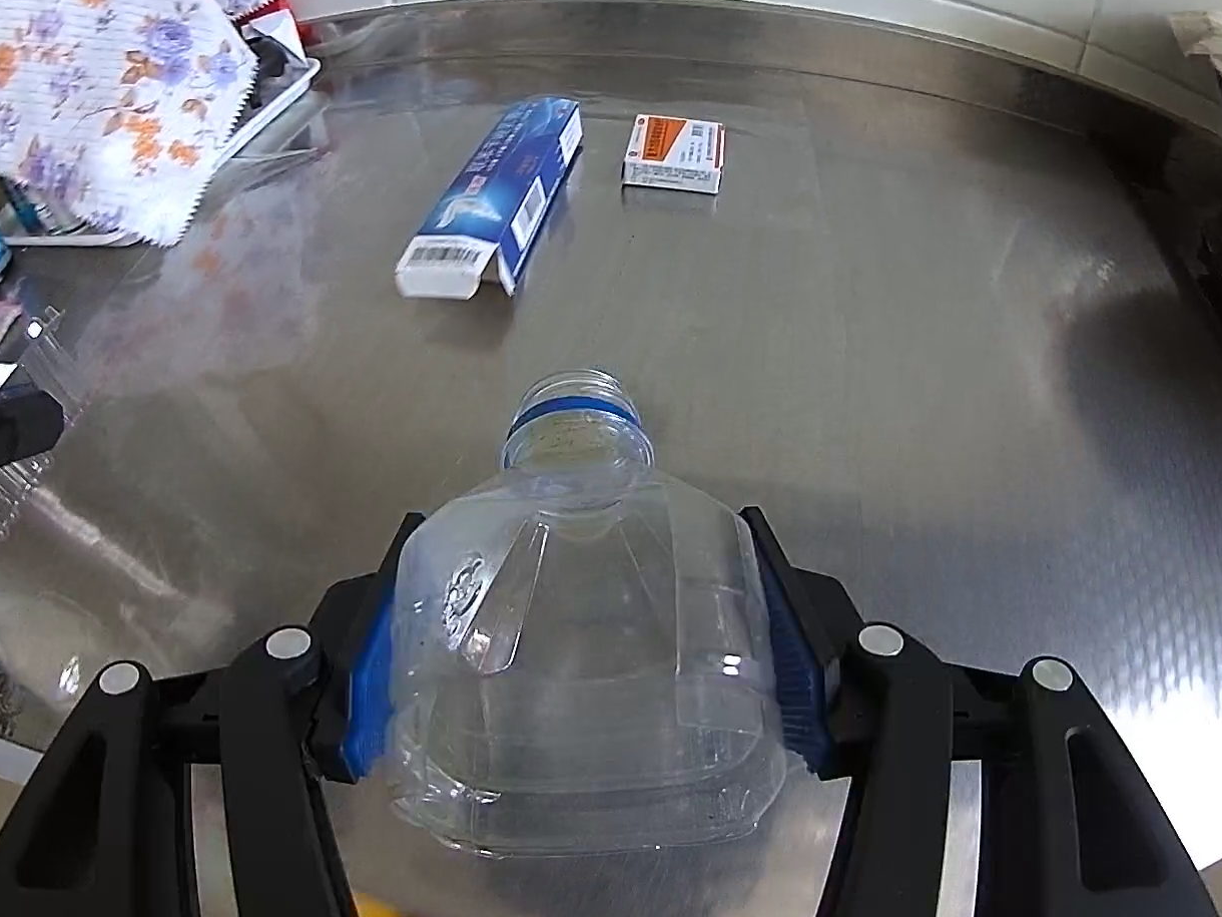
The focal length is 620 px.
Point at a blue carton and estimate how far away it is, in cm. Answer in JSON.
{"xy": [481, 228], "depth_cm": 25.5}
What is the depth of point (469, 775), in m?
0.076
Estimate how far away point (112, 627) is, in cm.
16.8
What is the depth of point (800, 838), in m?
0.125
